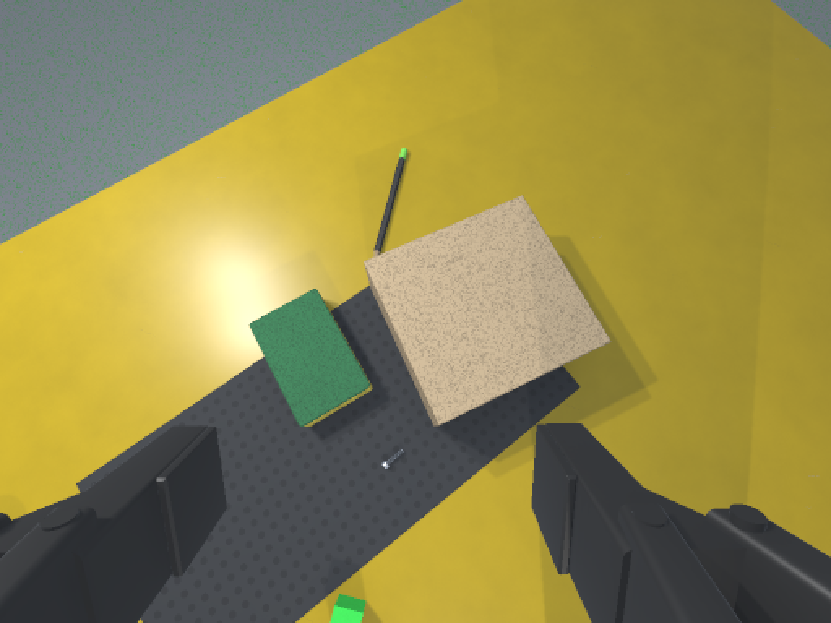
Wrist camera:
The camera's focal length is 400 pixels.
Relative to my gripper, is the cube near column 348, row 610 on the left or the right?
left

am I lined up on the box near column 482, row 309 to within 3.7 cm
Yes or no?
no

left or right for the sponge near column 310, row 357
left

